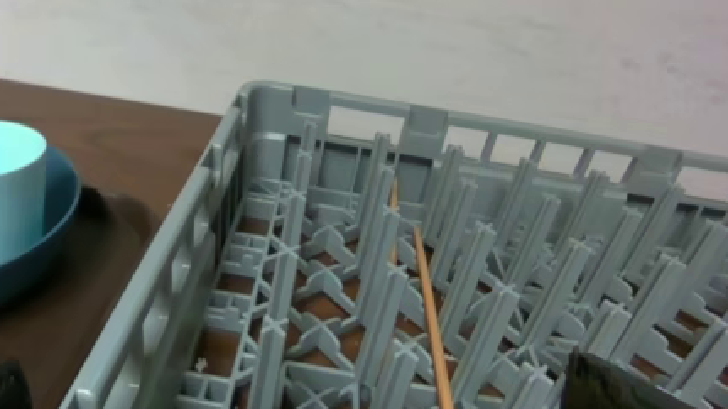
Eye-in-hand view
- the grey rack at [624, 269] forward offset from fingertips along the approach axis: 298 mm
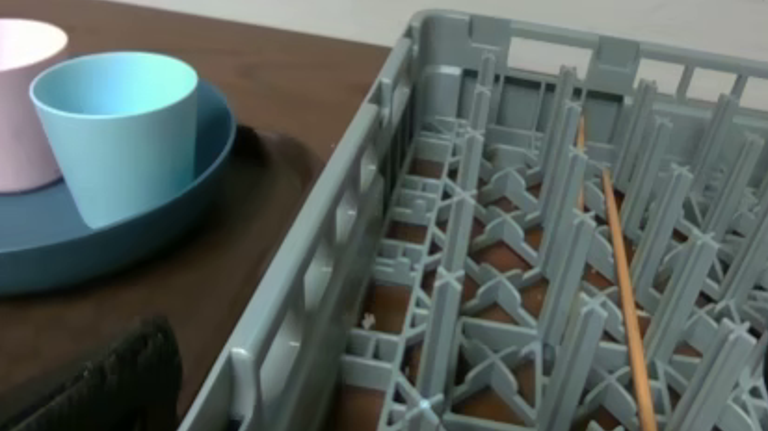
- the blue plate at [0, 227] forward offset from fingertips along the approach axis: 203 mm
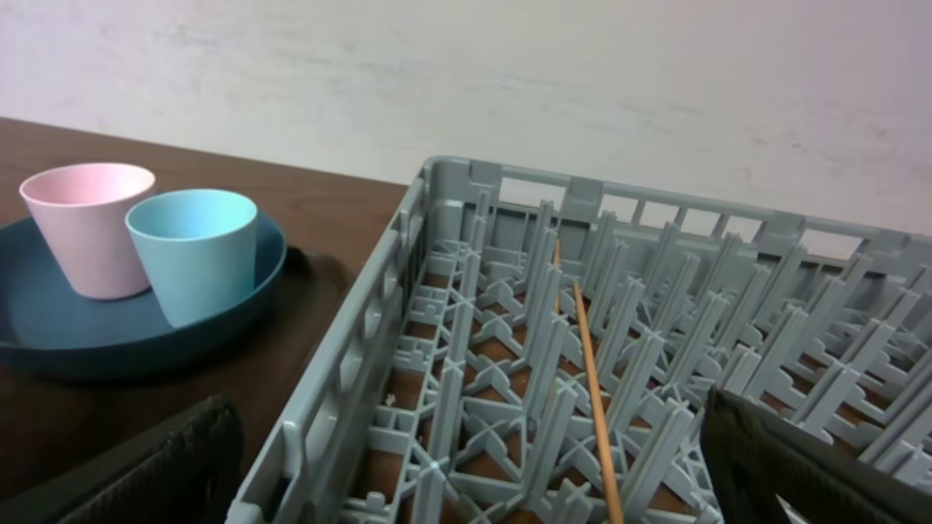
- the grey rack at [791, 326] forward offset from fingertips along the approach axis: 197 mm
